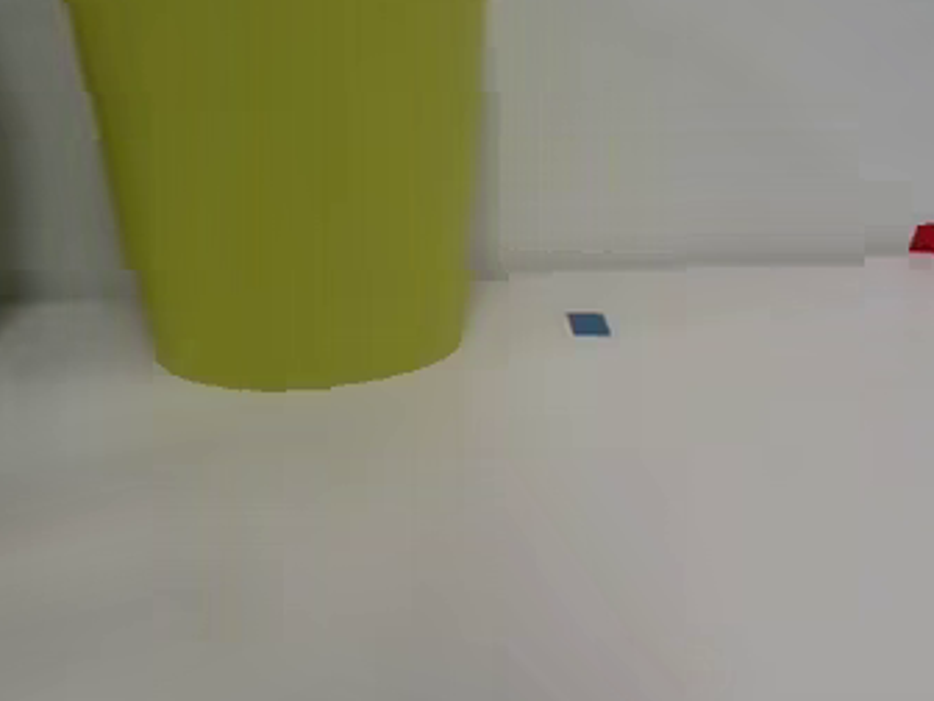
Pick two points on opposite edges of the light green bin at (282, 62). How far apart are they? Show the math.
Physical size ~ 16.6 cm
Opposite edges: (93, 93), (479, 93)
Size in the image = 479 - 93 = 386 px
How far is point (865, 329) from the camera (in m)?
0.54
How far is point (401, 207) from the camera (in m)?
0.47
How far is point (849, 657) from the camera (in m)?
0.29
